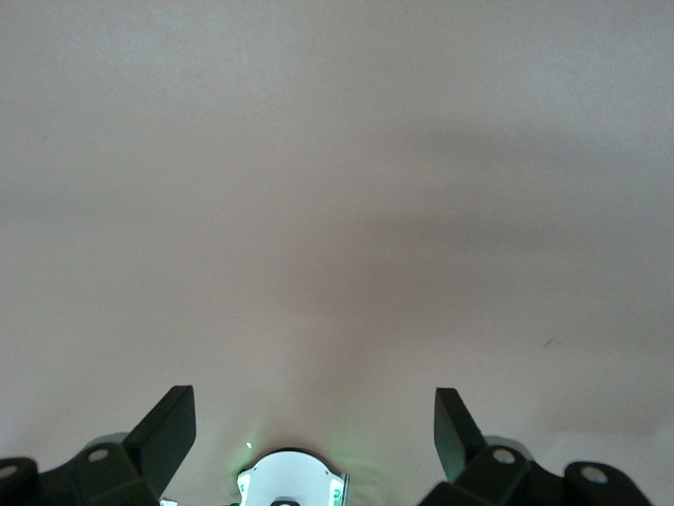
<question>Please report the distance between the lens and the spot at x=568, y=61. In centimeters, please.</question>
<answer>45.8 cm.</answer>
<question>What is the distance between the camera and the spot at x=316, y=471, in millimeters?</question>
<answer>685 mm.</answer>
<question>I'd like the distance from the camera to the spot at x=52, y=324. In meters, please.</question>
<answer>0.612 m.</answer>
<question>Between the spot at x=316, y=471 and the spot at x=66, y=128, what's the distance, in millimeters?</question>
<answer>627 mm.</answer>
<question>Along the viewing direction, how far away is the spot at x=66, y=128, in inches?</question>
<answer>19.8 in.</answer>
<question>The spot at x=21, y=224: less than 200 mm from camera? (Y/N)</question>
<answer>N.</answer>
